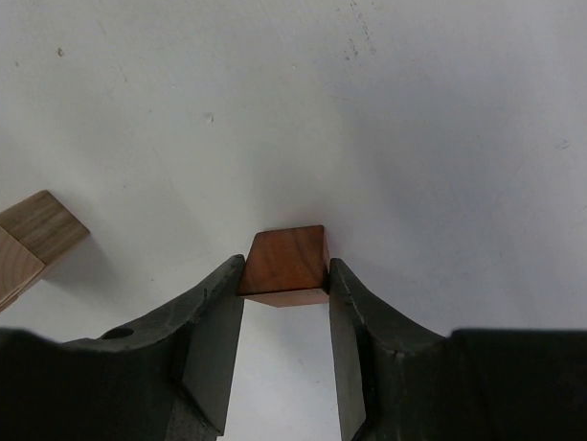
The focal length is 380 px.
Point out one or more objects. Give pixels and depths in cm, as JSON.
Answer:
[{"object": "table", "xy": [445, 104], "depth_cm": 12.4}, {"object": "red-brown block", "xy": [290, 256], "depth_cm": 14.4}]

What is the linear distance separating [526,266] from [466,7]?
98mm

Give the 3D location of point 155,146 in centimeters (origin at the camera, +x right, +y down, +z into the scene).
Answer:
(-5.7, -3.1, 15.6)

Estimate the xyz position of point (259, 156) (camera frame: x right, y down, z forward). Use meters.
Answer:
(-0.014, -0.025, 0.148)

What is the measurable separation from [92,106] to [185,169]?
4.5cm

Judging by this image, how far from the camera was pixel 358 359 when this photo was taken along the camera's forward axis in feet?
0.215

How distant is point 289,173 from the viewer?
14.9 centimetres

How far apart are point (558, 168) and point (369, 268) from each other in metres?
0.079

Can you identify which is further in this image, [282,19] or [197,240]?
[197,240]

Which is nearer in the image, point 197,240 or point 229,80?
point 229,80

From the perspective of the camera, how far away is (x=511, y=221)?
13.8 centimetres

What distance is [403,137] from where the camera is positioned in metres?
0.132

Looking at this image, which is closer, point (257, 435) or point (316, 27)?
point (316, 27)

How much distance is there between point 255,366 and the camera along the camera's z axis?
213 mm

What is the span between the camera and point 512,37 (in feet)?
0.361

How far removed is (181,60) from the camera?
5.35 inches

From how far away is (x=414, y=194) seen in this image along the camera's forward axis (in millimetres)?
142

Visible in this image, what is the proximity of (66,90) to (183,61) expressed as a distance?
0.180 ft
